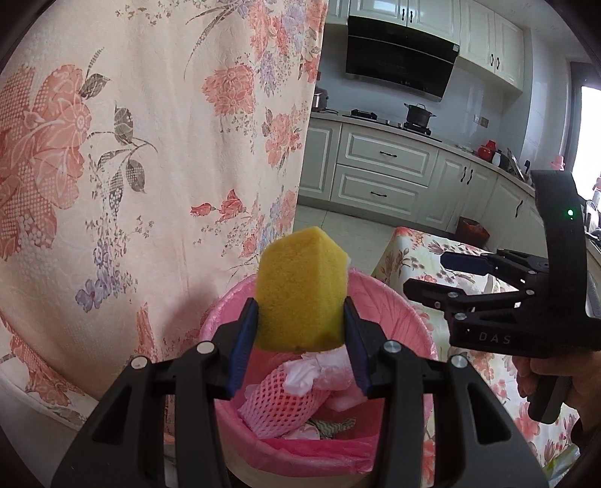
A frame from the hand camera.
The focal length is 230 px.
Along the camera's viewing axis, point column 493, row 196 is 132.2 cm out.
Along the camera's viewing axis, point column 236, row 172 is 28.1 cm out.
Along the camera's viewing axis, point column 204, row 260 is 28.7 cm out.
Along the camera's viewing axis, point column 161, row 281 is 21.1 cm out.
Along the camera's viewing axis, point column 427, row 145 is 136.5 cm out.
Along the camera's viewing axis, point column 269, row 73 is 30.1 cm out.
